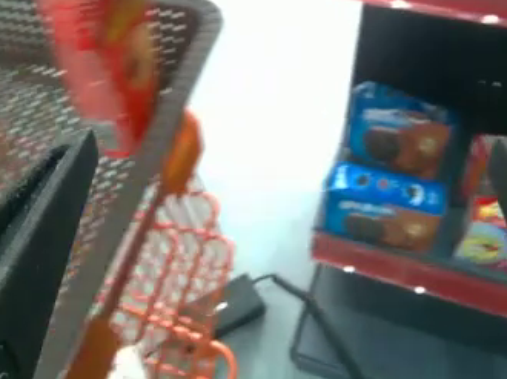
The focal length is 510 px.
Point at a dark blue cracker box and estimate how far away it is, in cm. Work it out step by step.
Position in the image: (386, 206)
Opposite edges: (326, 195), (439, 221)
Size in the image = sqrt((439 - 326)^2 + (221 - 195)^2) = 116 px
Physical size: about 11.5 cm
Depth = focal length * physical size / size in the image = 510 * 11.5 / 116 = 50.6 cm
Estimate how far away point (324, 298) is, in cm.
87.7
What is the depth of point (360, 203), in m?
0.512
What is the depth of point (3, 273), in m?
0.083
